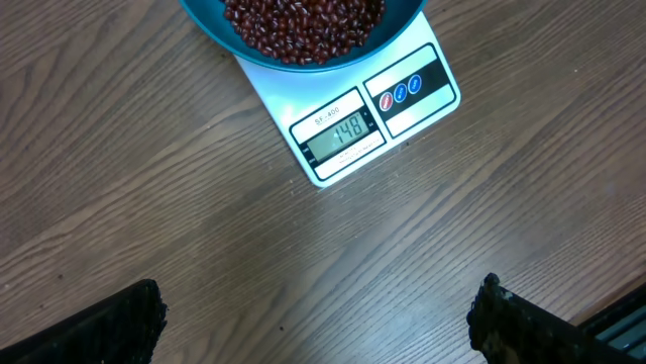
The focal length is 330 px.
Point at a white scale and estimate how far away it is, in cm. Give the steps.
Position in the image: (346, 111)
Edges: (277, 125), (434, 35)
Apparent size = √((434 − 277)² + (125 − 35)²) = 181 px
Actual size ≈ 15.3 cm
Depth = focal length × actual size / apparent size = 330 × 15.3 / 181 = 27.9 cm
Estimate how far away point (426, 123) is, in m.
0.29
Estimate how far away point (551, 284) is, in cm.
33.2
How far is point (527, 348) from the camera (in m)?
0.07
